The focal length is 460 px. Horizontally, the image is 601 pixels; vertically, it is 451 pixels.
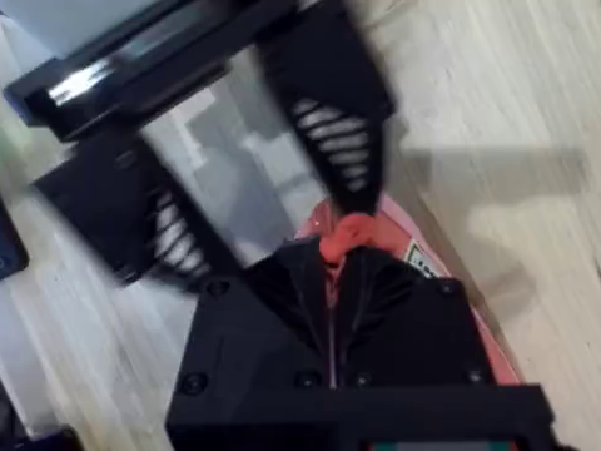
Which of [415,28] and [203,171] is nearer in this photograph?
[415,28]

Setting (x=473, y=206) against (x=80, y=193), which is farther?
(x=473, y=206)

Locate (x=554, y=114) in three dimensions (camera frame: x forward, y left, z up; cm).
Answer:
(28.1, -16.1, 7.1)

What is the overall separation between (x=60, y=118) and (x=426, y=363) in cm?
14.2

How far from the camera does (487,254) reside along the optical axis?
11.82 inches

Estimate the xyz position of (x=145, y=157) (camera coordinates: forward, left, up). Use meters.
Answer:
(0.173, 0.057, 0.025)

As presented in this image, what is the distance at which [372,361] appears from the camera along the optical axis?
5.27 inches

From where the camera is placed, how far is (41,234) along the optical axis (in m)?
0.358

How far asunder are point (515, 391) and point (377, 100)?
0.110m

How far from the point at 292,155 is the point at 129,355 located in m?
0.197

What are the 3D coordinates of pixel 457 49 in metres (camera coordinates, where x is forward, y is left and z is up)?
(0.286, -0.101, 0.113)

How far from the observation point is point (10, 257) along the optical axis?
355mm

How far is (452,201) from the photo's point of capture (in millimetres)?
300

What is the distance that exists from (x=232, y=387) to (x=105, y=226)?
88mm

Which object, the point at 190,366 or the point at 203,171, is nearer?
the point at 190,366

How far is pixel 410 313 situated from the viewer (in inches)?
5.86

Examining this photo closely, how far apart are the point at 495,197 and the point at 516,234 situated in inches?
1.14

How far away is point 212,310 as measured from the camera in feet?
0.508

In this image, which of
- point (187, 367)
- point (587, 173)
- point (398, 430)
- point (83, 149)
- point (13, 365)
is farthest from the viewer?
point (13, 365)

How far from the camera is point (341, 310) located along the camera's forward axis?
16.7 cm

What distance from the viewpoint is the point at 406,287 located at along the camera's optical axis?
0.163 meters

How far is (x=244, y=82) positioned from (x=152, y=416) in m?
0.262

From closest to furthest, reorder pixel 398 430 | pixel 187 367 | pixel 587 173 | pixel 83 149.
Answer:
pixel 398 430 → pixel 187 367 → pixel 83 149 → pixel 587 173
